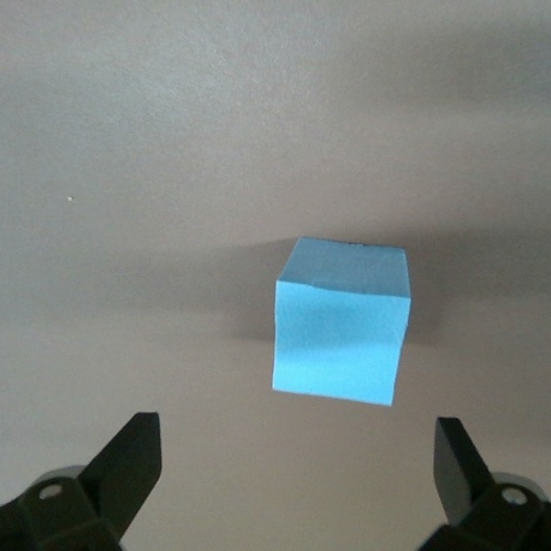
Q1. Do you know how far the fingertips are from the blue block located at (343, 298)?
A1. It measures 6.6 cm.

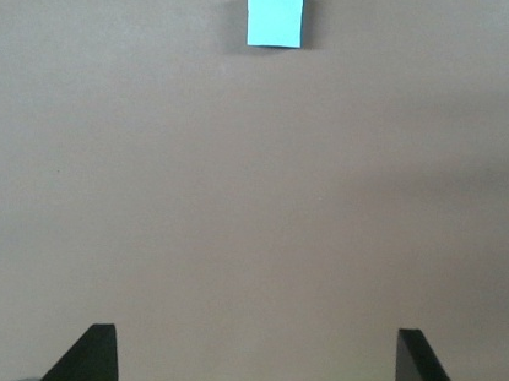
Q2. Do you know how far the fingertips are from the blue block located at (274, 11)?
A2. It measures 45.0 cm.

